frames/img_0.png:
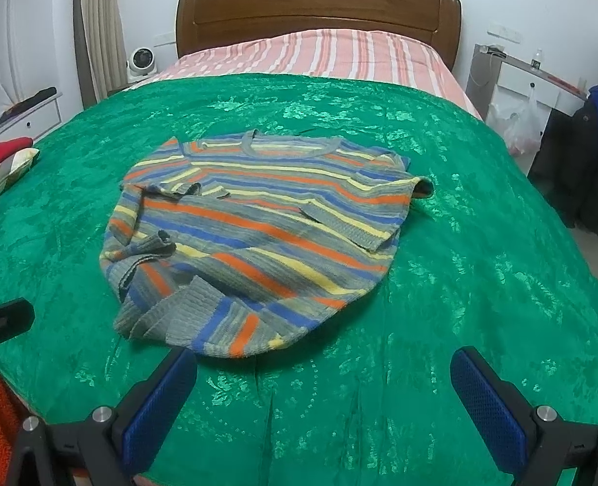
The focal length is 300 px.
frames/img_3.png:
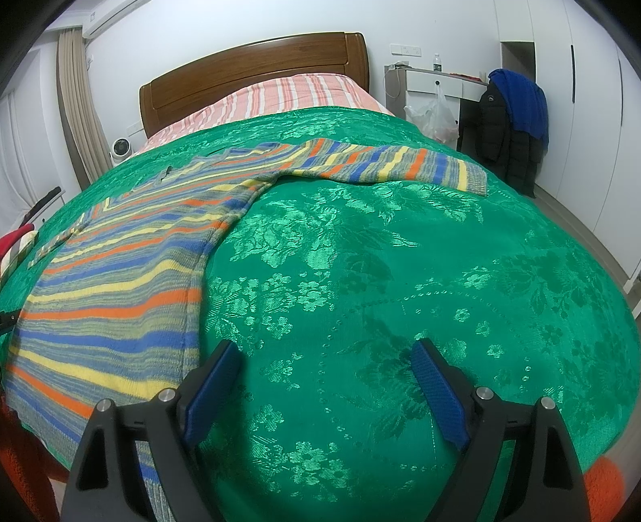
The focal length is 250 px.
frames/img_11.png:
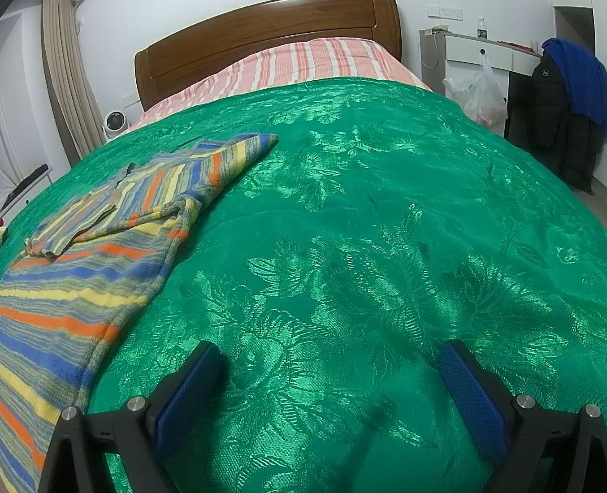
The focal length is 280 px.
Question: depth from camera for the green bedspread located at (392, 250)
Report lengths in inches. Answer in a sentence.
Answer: The green bedspread located at (392, 250) has a depth from the camera of 5.5 inches.

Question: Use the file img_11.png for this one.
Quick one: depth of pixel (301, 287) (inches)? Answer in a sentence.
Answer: The scene depth at pixel (301, 287) is 5.2 inches.

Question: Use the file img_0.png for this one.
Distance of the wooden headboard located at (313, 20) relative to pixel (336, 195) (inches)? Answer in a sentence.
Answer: The distance separating pixel (336, 195) and the wooden headboard located at (313, 20) is roughly 69.6 inches.

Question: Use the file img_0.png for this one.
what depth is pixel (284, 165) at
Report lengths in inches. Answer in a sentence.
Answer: The range from the camera to pixel (284, 165) is 18.1 inches.

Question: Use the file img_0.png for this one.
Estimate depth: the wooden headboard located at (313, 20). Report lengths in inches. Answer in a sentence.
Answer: Looking through the camera, the wooden headboard located at (313, 20) is about 60.2 inches away.

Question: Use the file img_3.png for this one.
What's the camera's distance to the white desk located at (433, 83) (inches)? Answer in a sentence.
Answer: The z-distance from the camera to the white desk located at (433, 83) is 48.8 inches.

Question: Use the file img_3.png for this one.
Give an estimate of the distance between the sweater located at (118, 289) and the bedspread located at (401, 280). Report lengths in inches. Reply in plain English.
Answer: Straight-line distance, the sweater located at (118, 289) to the bedspread located at (401, 280): 8.6 inches.

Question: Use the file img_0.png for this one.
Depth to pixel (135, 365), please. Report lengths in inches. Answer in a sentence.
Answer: From the lens, pixel (135, 365) is about 8.4 inches away.

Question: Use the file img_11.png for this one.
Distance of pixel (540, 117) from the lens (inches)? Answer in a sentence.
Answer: From the lens, pixel (540, 117) is about 41.0 inches away.

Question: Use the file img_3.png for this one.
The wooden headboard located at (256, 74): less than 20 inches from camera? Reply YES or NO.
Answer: NO

